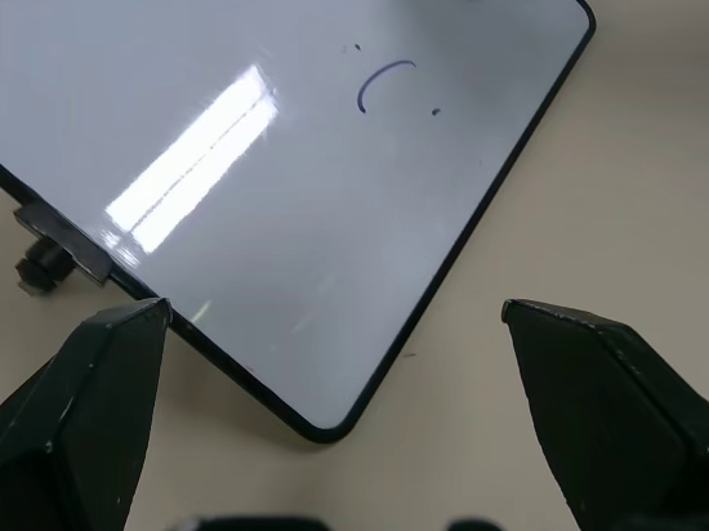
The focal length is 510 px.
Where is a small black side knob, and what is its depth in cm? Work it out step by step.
Pixel: (41, 266)
Endpoints: (26, 252), (58, 284)
Apparent size = sqrt((58 - 26)^2 + (284 - 252)^2) = 45 px
True size: about 1.1 cm
Depth = focal length * true size / apparent size = 510 * 1.1 / 45 = 12.5 cm
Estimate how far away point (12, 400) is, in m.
0.065
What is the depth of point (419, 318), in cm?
19.9
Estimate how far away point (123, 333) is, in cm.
7.8
